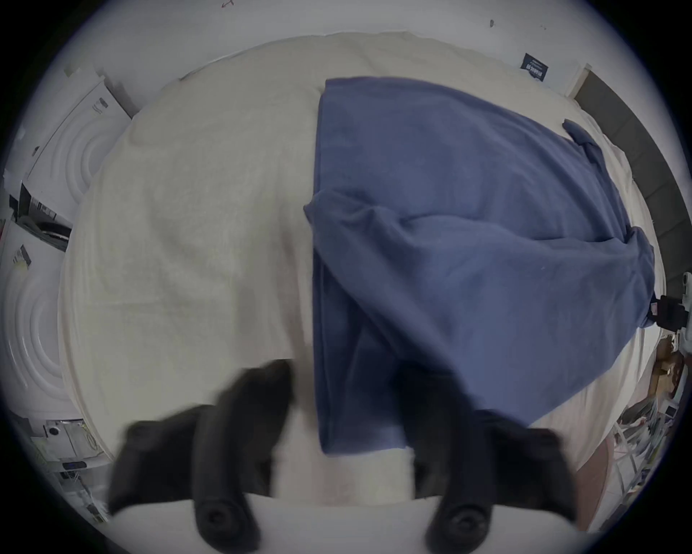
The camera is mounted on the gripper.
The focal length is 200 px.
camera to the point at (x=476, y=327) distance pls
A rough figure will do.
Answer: roughly 111 millimetres
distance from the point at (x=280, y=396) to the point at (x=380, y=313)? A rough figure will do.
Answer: roughly 69 millimetres
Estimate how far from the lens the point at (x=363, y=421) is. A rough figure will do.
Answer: roughly 98 millimetres
